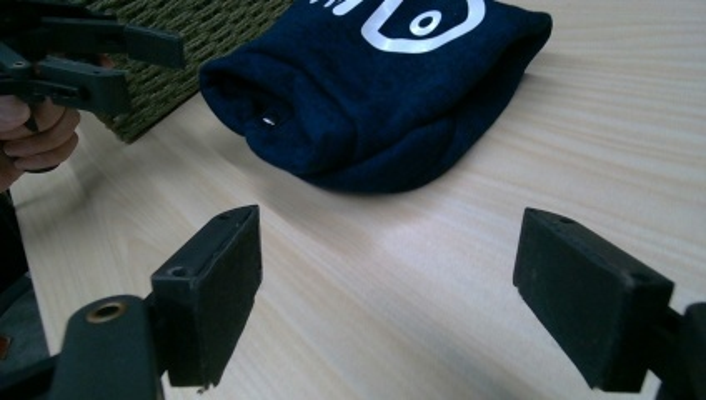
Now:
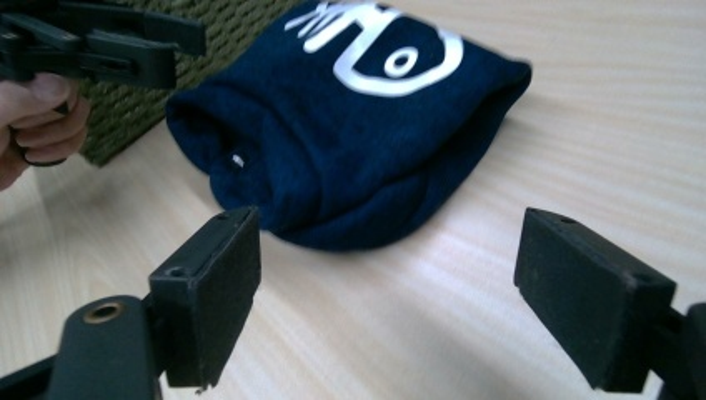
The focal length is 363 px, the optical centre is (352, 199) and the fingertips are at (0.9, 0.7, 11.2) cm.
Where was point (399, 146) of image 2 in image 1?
[428, 92]
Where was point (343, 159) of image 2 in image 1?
[375, 106]
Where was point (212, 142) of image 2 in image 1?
[244, 105]
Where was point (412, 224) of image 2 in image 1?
[442, 164]
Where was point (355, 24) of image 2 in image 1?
out of view
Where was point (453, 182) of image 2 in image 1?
[479, 128]
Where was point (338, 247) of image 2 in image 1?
[371, 187]
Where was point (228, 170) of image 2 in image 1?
[263, 127]
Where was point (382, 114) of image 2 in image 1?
[408, 69]
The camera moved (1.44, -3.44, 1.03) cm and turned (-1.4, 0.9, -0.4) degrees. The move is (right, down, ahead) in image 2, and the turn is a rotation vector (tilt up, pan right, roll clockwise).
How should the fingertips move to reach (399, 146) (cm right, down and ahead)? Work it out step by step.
Match in image 1: (428, 92)
Lens distortion: small
Without the rotation = (428, 92) rotated by (1.4, -0.9, 0.4) degrees = (423, 83)
Parallax in y = 83 - 146 = -63 px
Pixels from centre = 83 - 199 = -116 px
Depth = (focal length * move down - pixels from centre * move ahead) / parallax = (363 * (-3.44) - (-116) * 1.03) / (-63) = (-1248.72 - (-119.48)) / (-63) = -1129.24 / (-63) = 17.9 cm
Right of the camera = (x - centre x) * depth / focal length = (399 - 352) * 17.9 / 363 = 2.3 cm
Down from the camera = (y - centre y) * depth / focal length = (146 - 199) * 17.9 / 363 = -2.6 cm
Offset = (right, down, depth) - fingertips = (2.3, -2.6, 17.9) - (0.9, 0.7, 11.2) = (1.4, -3.3, 6.7) cm
Would closing now pinch that exact spot? no
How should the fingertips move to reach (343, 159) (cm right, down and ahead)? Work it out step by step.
Match in image 1: (375, 106)
Lens distortion: small
Without the rotation = (375, 106) rotated by (1.4, -0.9, 0.4) degrees = (370, 97)
Parallax in y = 97 - 159 = -62 px
Pixels from centre = 97 - 199 = -102 px
Depth = (focal length * move down - pixels from centre * move ahead) / parallax = (363 * (-3.44) - (-102) * 1.03) / (-62) = (-1248.72 - (-105.06)) / (-62) = -1143.66 / (-62) = 18.4 cm
Right of the camera = (x - centre x) * depth / focal length = (343 - 352) * 18.4 / 363 = -0.5 cm
Down from the camera = (y - centre y) * depth / focal length = (159 - 199) * 18.4 / 363 = -2.0 cm
Offset = (right, down, depth) - fingertips = (-0.5, -2.0, 18.4) - (0.9, 0.7, 11.2) = (-1.4, -2.7, 7.2) cm
Would closing now pinch that exact spot? no
